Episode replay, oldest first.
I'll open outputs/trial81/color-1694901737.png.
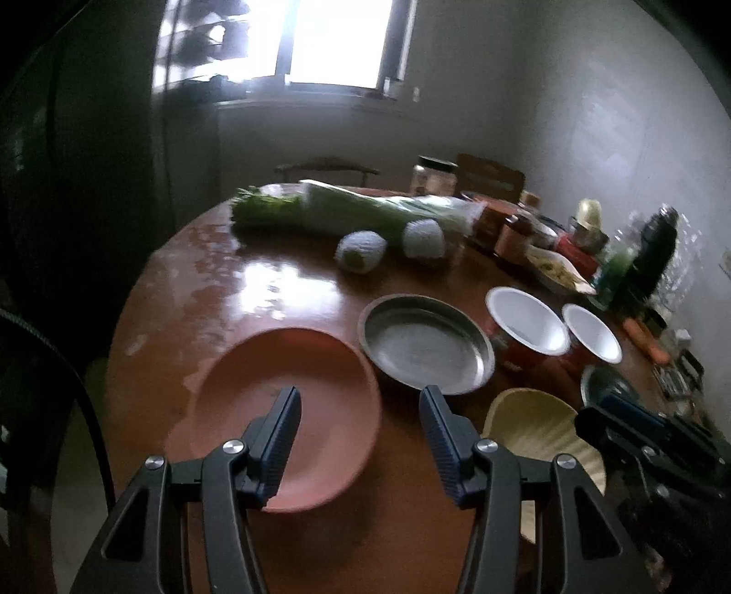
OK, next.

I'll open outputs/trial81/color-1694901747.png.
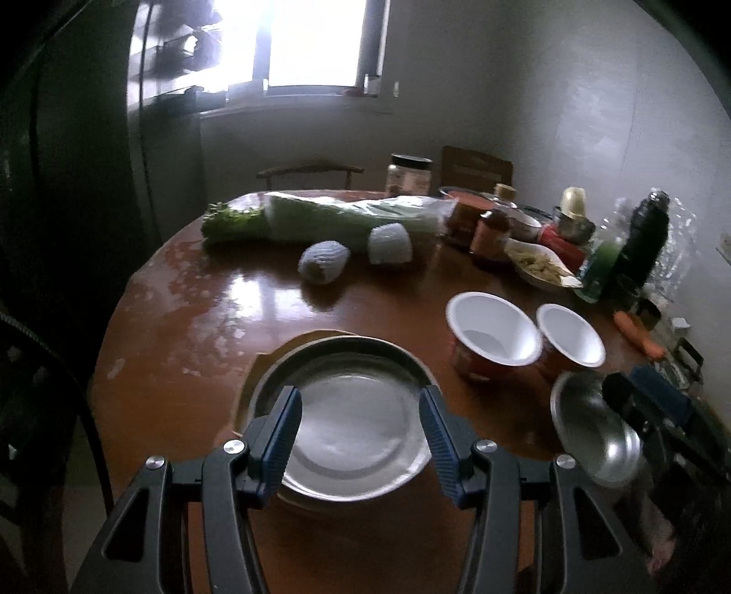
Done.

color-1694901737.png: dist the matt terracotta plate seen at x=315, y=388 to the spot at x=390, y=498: 11.1 cm
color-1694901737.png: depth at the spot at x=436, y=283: 38.9 cm
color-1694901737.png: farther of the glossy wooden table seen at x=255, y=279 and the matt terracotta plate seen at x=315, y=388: the glossy wooden table
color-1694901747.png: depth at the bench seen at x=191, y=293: 33.7 cm
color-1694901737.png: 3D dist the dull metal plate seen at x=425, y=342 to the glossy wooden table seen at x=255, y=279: 22.1 cm
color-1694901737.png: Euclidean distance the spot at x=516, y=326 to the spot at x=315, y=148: 125.2 cm
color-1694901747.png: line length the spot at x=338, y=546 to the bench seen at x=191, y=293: 34.9 cm
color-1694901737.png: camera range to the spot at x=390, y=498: 16.9 cm
